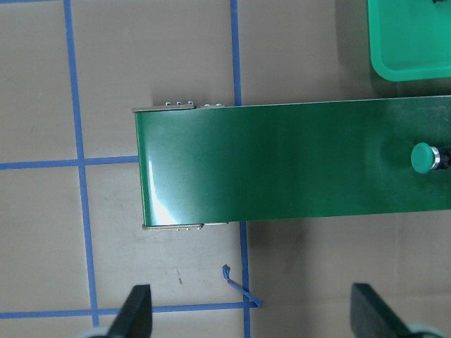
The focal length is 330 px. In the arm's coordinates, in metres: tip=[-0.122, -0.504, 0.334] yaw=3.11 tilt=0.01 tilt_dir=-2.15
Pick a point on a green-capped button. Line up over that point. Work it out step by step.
Green-capped button: at (421, 158)
Where the gripper would land: (236, 195)
Error right in the picture ≈ 0.231 m
Error up in the picture ≈ 0.045 m
Picture right, in the arm's axes = (cos(yaw), sin(yaw)) = (cos(3.11), sin(3.11)) = (-1.000, 0.032)
Picture up, in the arm's axes = (-sin(yaw), cos(yaw)) = (-0.032, -1.000)
Move = error right · picture right + error up · picture up = 0.231 · (-1.000, 0.032) + 0.045 · (-0.032, -1.000) = (-0.232, -0.038) m
Target = tip + move = (-0.122, -0.504) + (-0.232, -0.038) = (-0.354, -0.542) m
Distance to move = √((-0.232)² + (-0.038)²) = 0.235 m
Already lined up (within 0.02 m)? 0.235 ≥ 0.02, so no
